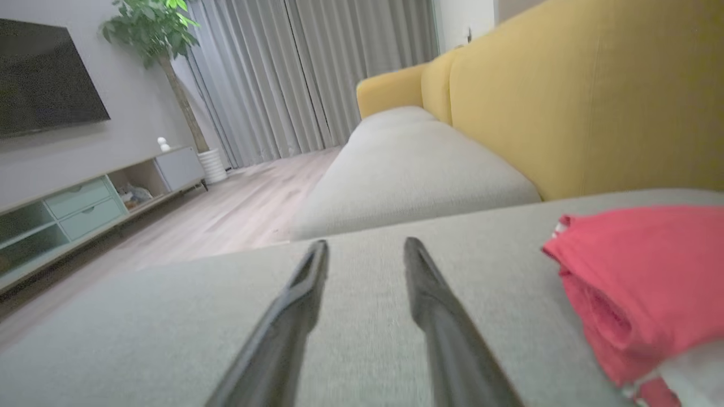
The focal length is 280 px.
### Compute the depth of the TV cabinet at x=85, y=199 in camera coordinates. Measure in feet.
5.7 feet

### Is it the case that point x=104, y=75 lies farther from the camera than point x=64, y=242? Write 1 for yes and 0 for no.
1

### Which of point x=107, y=165 or point x=61, y=355 is the shorter distance from the camera?
point x=61, y=355

### Find the distance between point x=112, y=217 and the camera. Measure in feet.
6.2 feet

### Which object, point x=68, y=61 or point x=563, y=186, has more distance to the camera?
point x=68, y=61

### Distance from point x=112, y=217 to the TV cabinet at x=85, y=199, in feet?
0.6 feet

